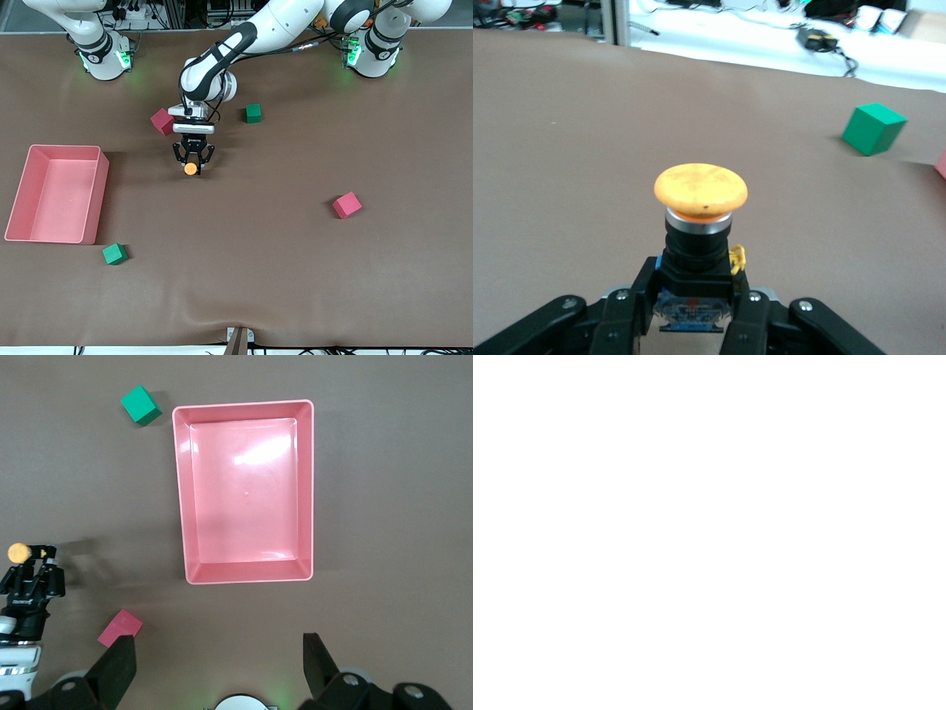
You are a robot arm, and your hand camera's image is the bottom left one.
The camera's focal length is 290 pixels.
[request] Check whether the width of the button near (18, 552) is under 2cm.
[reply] no
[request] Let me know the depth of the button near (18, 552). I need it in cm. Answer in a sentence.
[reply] In this image, the depth of the button near (18, 552) is roughly 49.3cm.
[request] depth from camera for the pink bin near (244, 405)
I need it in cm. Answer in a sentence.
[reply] Along the camera's viewing axis, the pink bin near (244, 405) is 49.3cm out.
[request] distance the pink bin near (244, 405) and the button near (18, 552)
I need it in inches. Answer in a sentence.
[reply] distance from the pink bin near (244, 405) to the button near (18, 552) is roughly 18.4in
